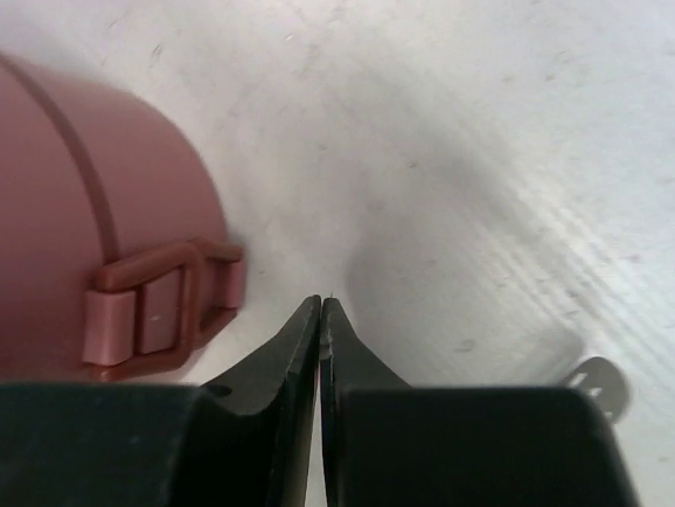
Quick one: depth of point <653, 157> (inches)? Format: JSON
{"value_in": 5.8}

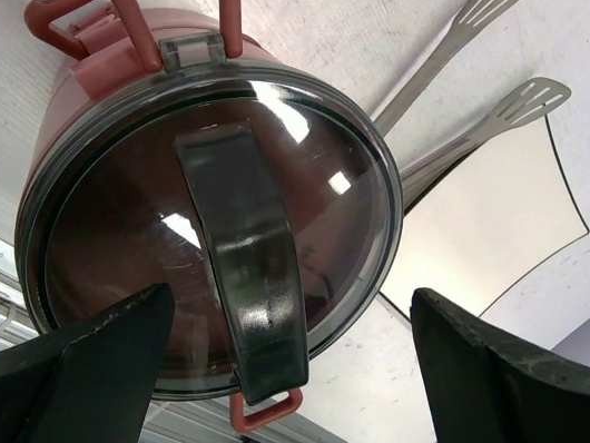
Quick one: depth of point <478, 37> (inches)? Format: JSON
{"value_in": 13.4}

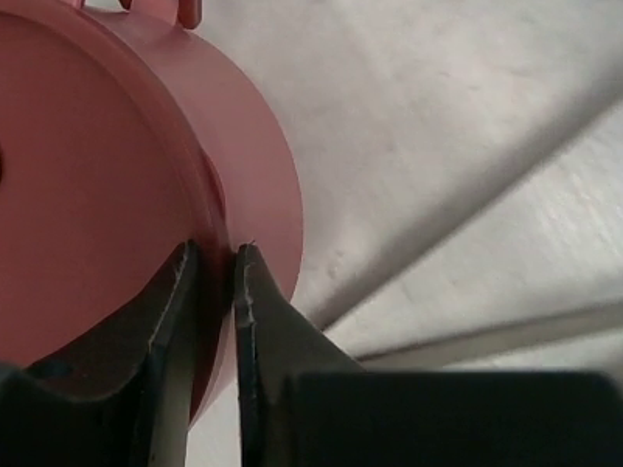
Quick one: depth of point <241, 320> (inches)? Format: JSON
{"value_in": 3.8}

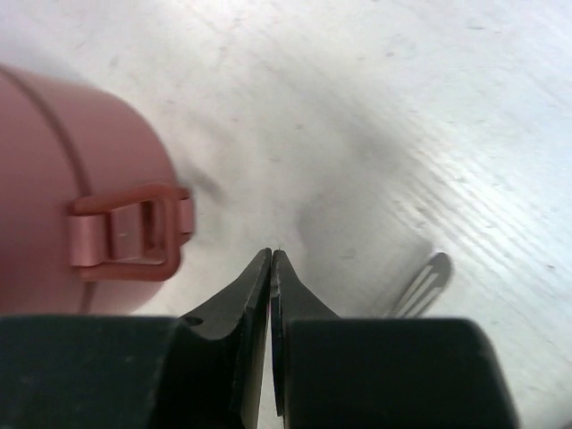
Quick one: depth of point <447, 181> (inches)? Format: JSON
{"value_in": 6.4}

